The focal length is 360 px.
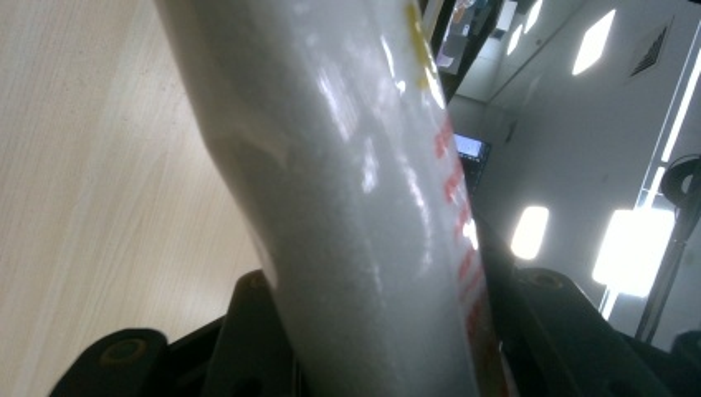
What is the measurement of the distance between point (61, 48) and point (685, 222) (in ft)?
9.33

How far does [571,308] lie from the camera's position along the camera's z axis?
64 mm

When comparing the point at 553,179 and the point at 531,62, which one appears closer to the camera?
the point at 553,179

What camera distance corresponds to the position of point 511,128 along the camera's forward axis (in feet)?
13.47

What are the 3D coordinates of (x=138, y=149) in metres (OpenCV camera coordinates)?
(-0.147, -0.034, 0.249)

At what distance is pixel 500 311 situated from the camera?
0.07 m

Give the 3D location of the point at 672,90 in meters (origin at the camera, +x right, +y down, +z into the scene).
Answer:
(2.213, -0.742, 2.452)

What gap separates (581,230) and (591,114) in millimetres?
1008

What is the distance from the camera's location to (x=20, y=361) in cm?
20.7

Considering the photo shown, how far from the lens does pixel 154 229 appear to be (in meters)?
0.30

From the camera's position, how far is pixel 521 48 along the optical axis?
390.8 centimetres

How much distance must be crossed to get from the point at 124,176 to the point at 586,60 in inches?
157.31

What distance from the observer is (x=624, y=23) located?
2972mm

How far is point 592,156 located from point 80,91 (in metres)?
3.51

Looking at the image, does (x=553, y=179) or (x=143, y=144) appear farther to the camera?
(x=553, y=179)

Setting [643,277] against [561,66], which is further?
[561,66]

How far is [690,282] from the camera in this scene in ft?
6.87

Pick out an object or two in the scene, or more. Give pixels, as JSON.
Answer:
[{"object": "bag", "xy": [356, 191]}]
